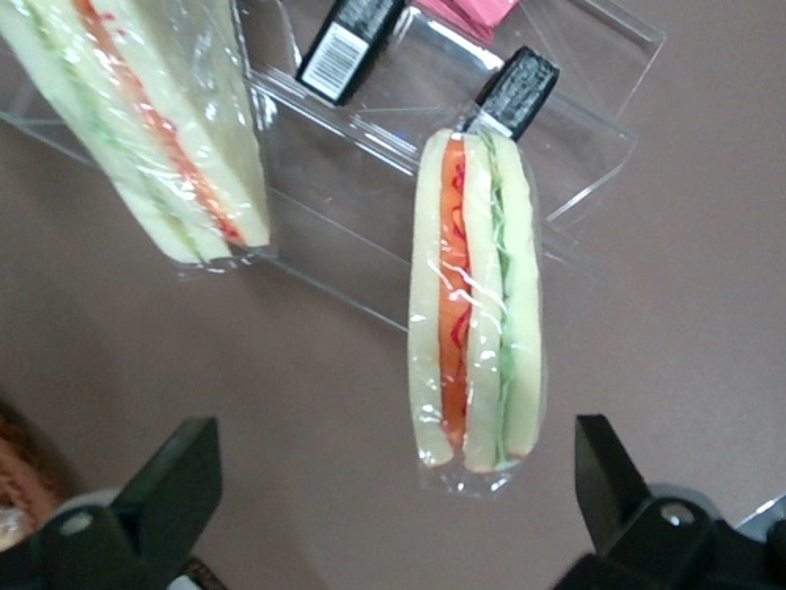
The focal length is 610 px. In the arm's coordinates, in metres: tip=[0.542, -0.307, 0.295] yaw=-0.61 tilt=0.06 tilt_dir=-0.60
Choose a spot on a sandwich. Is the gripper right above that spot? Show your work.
Sandwich: at (475, 296)
Where the gripper would land: (404, 325)
Offset right in the picture ≈ 0.027 m
Offset up in the picture ≈ 0.010 m
Picture right, in the arm's axes = (cos(yaw), sin(yaw)) = (cos(-0.61), sin(-0.61)) = (0.820, -0.573)
Picture up, in the arm's axes = (-sin(yaw), cos(yaw)) = (0.573, 0.820)
Move = offset right × picture right + offset up × picture up = 0.027 × (0.820, -0.573) + 0.010 × (0.573, 0.820) = (0.028, -0.007) m
New position = tip + move = (0.542, -0.307) + (0.028, -0.007) = (0.570, -0.314) m
Distance to move = √(0.028² + (-0.007)²) = 0.029 m
Lined up (within 0.02 m)? 0.029 ≥ 0.02, so no
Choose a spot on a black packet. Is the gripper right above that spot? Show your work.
Black packet: at (516, 95)
Where the gripper would land: (404, 325)
Offset right in the picture ≈ 0.058 m
Offset up in the picture ≈ 0.092 m
Picture right, in the arm's axes = (cos(yaw), sin(yaw)) = (cos(-0.61), sin(-0.61)) = (0.820, -0.573)
Picture up, in the arm's axes = (-sin(yaw), cos(yaw)) = (0.573, 0.820)
Move = offset right × picture right + offset up × picture up = 0.058 × (0.820, -0.573) + 0.092 × (0.573, 0.820) = (0.100, 0.042) m
New position = tip + move = (0.542, -0.307) + (0.100, 0.042) = (0.642, -0.265) m
Distance to move = √(0.100² + 0.042²) = 0.108 m
Lined up (within 0.02 m)? 0.108 ≥ 0.02, so no
